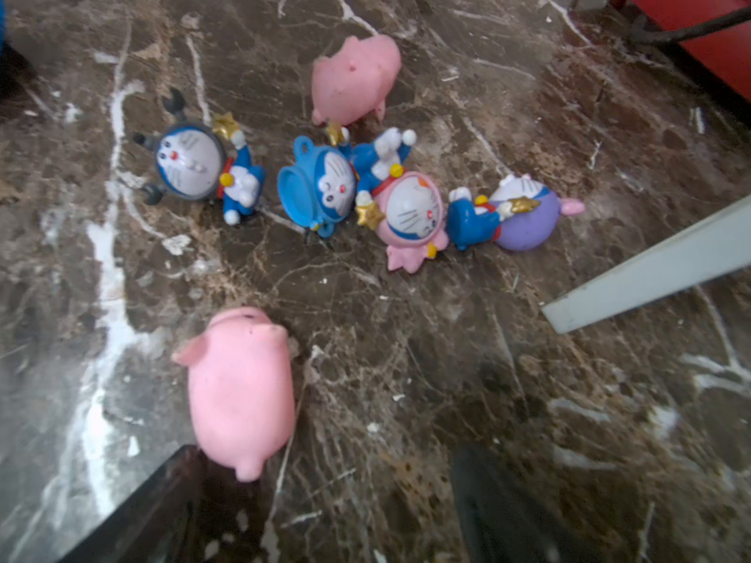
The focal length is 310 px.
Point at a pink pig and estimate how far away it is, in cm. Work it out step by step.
Pixel: (235, 360)
Endpoints: (190, 410), (291, 379)
Size in the image = √((291 − 190)² + (410 − 379)²) = 106 px
Physical size ≈ 3.0 cm
Depth = focal length × physical size ÷ size in the image = 310 × 3.0 ÷ 106 = 8.8 cm
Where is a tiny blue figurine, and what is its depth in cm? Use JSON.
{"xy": [195, 167], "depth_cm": 12.0}
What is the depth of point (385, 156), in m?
0.118
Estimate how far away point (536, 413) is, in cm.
11.9
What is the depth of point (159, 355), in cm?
11.5
